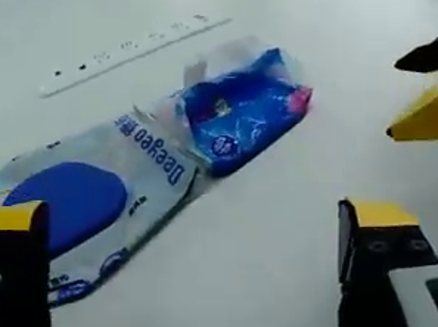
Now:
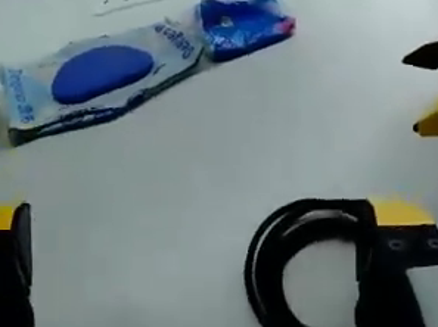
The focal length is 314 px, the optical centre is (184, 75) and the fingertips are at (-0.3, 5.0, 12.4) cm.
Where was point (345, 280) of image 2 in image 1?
out of view
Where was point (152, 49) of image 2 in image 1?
[122, 167]
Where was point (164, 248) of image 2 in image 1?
out of view
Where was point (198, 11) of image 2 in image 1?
[181, 105]
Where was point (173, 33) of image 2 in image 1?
[149, 139]
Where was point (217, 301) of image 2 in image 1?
out of view
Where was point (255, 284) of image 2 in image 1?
out of view
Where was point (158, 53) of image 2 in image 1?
[131, 176]
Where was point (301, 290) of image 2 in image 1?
out of view
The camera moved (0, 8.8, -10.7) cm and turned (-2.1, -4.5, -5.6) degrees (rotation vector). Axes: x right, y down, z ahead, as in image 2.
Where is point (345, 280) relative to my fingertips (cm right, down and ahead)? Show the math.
Match in image 1: out of view, so can't triangulate
Depth ≈ 14.4 cm
Right of the camera ≈ 10.0 cm
Down from the camera ≈ 12.7 cm
Offset = (right, down, depth) − fingertips = (10.0, 12.7, 14.4) − (-0.3, 5.0, 12.4) = (10.3, 7.7, 2.0) cm
Is that point where the fingertips would close? no
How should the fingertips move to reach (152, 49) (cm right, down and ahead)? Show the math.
Match in image 1: (122, 167)
Lens distortion: small
Corrected for the turn = (122, 167) rotated by (2.1, 4.5, 5.6) degrees = (140, 148)
Disparity in y = 148 − 49 = 99 px
Pixels from centre = 148 − 75 = 73 px
Depth = (focal length × move down − pixels from centre × move ahead) / disparity = (314 × 8.8 − 73 × (-10.7)) / 99 = (2763.2 − (-781.1)) / 99 = 3544.3 / 99 = 35.8 cm
Right of the camera = (x − centre x) × depth / focal length = (152 − 184) × 35.8 / 314 = -3.6 cm
Down from the camera = (y − centre y) × depth / focal length = (49 − 75) × 35.8 / 314 = -3.0 cm
Offset = (right, down, depth) − fingertips = (-3.6, -3.0, 35.8) − (-0.3, 5.0, 12.4) = (-3.3, -8.0, 23.4) cm
Is that point where the fingertips would close? no
